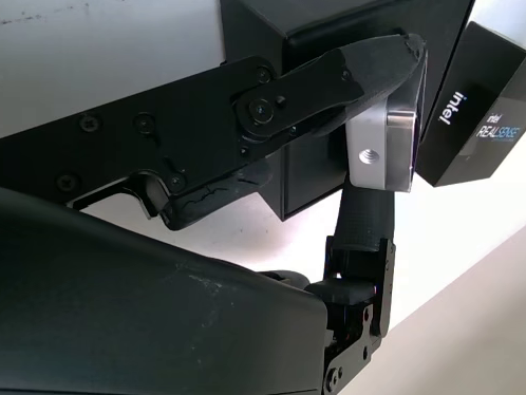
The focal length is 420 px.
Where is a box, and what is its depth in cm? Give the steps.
Location: (500, 86)
Opposite edges: (448, 183), (520, 46)
Apparent span = √((520 − 448)² + (183 − 46)²) = 155 px
Actual span ≈ 8.9 cm
Distance = focal length × actual span ÷ apparent span = 420 × 8.9 ÷ 155 = 24.1 cm
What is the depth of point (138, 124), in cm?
7.5
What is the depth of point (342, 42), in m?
0.124
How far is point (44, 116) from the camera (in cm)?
13.0
